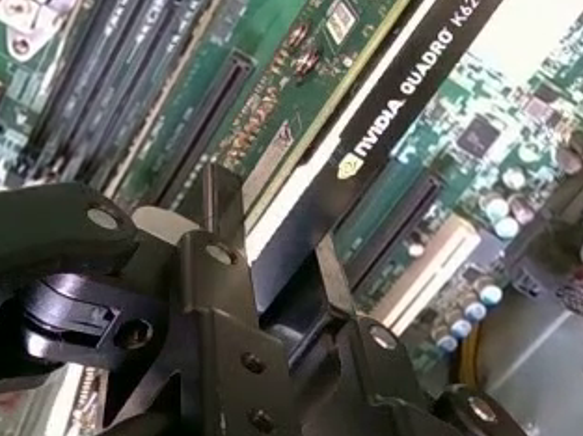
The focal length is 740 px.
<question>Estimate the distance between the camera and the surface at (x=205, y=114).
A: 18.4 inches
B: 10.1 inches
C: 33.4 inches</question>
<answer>B</answer>
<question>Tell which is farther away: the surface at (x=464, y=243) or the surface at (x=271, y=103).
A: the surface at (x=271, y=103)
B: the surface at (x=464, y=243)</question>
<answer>B</answer>
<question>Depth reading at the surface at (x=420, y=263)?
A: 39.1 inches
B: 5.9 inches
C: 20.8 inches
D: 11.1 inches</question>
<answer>D</answer>
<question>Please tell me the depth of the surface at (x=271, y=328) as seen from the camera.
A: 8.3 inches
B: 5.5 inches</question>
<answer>B</answer>
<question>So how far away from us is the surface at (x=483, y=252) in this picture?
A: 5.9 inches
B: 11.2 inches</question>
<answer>B</answer>
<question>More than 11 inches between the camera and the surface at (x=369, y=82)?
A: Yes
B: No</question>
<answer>B</answer>
